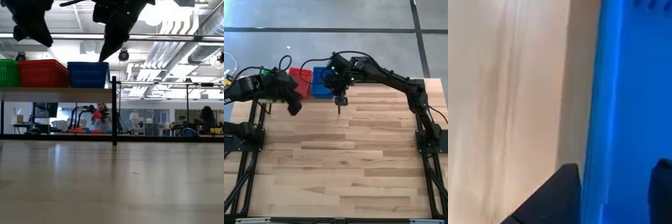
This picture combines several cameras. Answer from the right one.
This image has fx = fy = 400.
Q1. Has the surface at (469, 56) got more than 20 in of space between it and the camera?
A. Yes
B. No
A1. B.

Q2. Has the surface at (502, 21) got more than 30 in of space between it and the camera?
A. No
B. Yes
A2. A.

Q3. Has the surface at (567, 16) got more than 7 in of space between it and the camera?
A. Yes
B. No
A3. A.

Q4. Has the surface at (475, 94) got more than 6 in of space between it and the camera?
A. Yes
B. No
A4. A.

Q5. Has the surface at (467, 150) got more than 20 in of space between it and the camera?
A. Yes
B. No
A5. B.

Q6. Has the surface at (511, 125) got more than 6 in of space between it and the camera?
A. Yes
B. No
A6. A.

